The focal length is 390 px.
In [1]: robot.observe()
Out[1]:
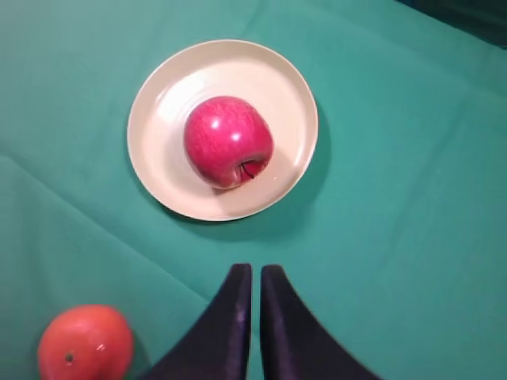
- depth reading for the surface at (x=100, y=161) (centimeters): 40.0
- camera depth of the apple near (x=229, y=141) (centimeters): 30.2
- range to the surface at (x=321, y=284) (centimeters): 34.6
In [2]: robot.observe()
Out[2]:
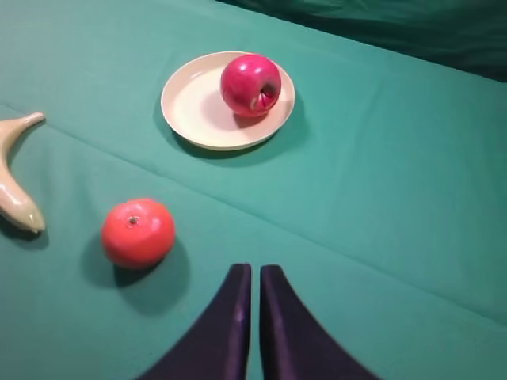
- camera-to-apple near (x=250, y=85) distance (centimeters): 47.7
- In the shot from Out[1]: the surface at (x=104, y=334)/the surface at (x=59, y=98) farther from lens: surface at (x=59, y=98)
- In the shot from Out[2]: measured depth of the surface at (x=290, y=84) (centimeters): 56.4
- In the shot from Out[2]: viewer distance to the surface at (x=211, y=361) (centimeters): 7.0
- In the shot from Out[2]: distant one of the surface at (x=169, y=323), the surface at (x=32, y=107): surface at (x=32, y=107)
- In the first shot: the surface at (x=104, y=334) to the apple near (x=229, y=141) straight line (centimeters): 18.4
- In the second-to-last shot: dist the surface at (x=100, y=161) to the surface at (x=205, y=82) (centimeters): 13.5
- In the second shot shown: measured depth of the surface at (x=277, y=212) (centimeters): 46.6
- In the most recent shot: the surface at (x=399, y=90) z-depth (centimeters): 57.5
